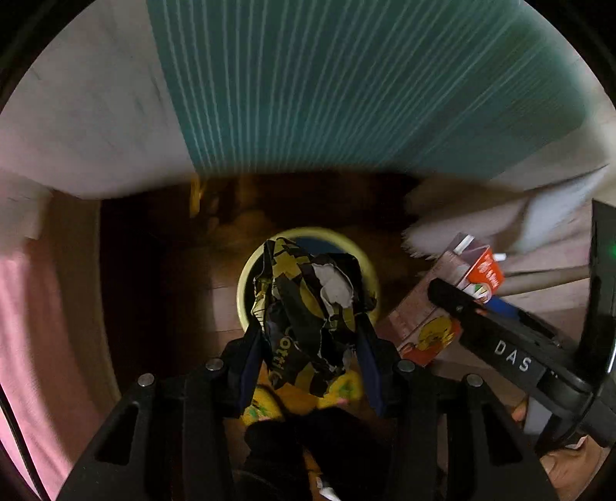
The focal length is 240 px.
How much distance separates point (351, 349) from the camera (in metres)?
0.101

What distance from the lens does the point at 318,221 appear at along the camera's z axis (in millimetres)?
639

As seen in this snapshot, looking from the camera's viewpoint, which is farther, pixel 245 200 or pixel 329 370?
pixel 245 200

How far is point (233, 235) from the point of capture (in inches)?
24.67

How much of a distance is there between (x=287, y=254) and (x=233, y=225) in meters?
0.561

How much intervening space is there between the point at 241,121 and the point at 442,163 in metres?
0.132

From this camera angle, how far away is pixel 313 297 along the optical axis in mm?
100

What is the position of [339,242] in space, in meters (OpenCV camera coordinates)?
(0.059, -0.032, 0.423)

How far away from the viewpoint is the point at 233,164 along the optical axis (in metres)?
0.118

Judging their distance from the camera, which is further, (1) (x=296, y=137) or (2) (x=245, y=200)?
(2) (x=245, y=200)

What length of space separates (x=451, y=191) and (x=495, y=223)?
0.479ft

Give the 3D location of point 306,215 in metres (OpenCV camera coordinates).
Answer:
(-0.001, -0.121, 0.636)

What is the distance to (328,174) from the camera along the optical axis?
0.659 m

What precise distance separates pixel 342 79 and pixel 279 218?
0.569 m

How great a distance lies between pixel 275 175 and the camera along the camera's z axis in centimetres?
63.6

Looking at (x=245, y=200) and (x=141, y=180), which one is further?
(x=245, y=200)

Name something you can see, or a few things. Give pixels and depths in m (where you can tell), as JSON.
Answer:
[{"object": "carton", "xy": [415, 310]}, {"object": "pink cover", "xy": [46, 308]}, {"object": "round yellow-rimmed bin", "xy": [246, 281], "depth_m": 0.390}, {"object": "crumpled black-and-yellow wrapper", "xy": [308, 308], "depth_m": 0.098}]

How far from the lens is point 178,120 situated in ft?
0.241
